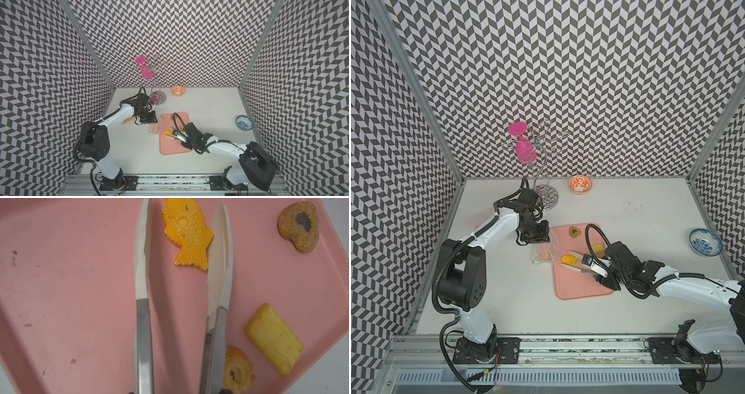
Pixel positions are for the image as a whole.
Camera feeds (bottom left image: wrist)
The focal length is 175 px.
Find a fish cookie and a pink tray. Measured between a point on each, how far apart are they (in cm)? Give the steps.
Fish cookie: at (186, 228), depth: about 14.6 cm
Pink tray: at (68, 275), depth: about 13.2 cm
Gap in the image plane: about 9.9 cm
Depth gap = 14.6 - 13.2 = 1.4 cm
Straight-line distance = sqrt(gap in the image plane^2 + depth gap^2) = sqrt(9.9^2 + 1.4^2) = 10.0 cm
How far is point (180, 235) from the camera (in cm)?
14.7
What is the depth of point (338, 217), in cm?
23.1
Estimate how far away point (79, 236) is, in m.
0.14
